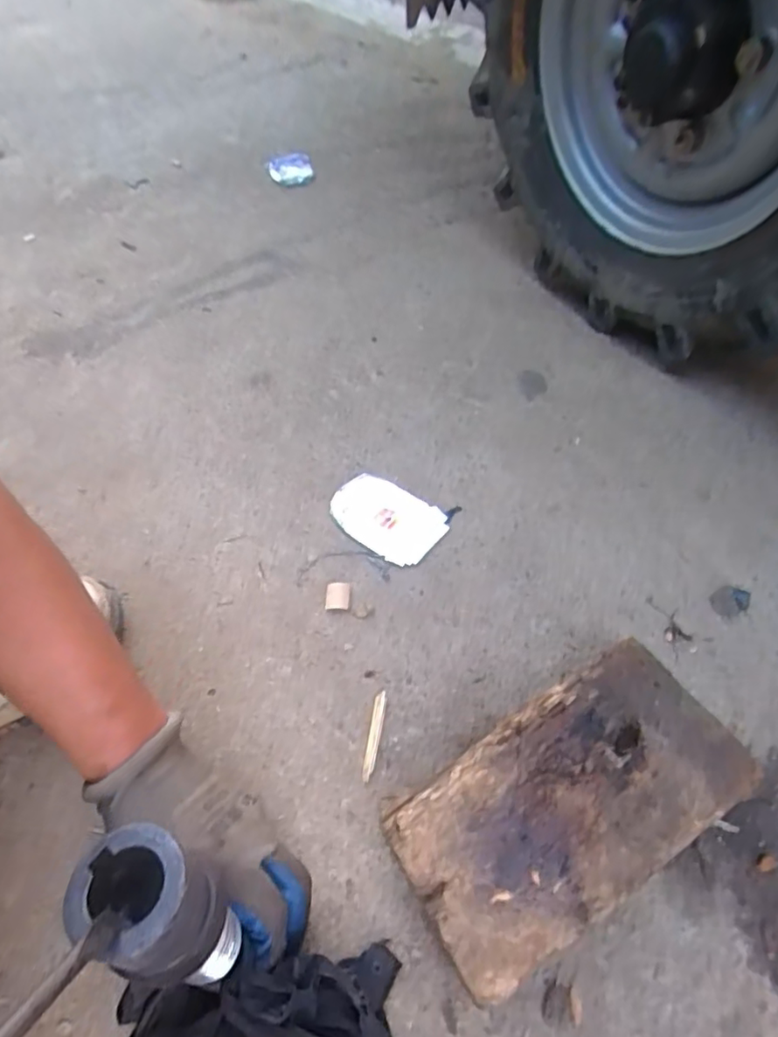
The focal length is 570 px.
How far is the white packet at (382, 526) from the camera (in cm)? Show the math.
Edges: (340, 487), (431, 549)
Physical size ≈ 10.5 cm
Size in the image = √((431 - 340)² + (549 - 487)²) = 110 px
Depth = focal length × physical size / size in the image = 570 × 10.5 / 110 = 54.4 cm
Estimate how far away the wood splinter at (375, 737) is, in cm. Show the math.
Edges: (382, 690), (366, 784)
Physical size ≈ 7.2 cm
Size in the image = √((382 - 366)² + (784 - 690)²) = 95 px
Depth = focal length × physical size / size in the image = 570 × 7.2 / 95 = 43.2 cm
